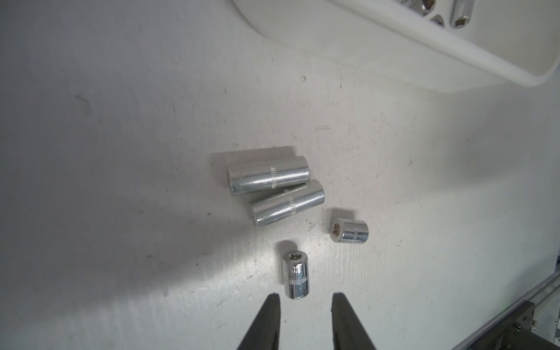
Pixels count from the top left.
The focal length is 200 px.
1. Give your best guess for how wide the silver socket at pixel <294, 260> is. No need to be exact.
Roughly 17 millimetres.
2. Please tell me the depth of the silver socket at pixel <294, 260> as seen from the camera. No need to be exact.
Roughly 135 millimetres.
